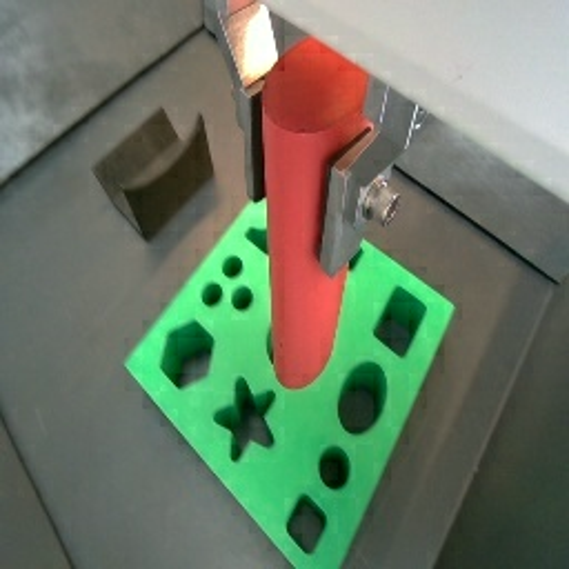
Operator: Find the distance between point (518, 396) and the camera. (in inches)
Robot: 13.2 inches.
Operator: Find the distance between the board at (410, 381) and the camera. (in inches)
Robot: 12.3 inches.
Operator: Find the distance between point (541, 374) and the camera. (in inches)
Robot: 12.9 inches.
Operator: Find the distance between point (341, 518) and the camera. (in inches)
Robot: 10.7 inches.
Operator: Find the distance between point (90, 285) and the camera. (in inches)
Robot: 16.9 inches.
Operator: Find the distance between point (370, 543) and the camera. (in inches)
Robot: 12.0 inches.
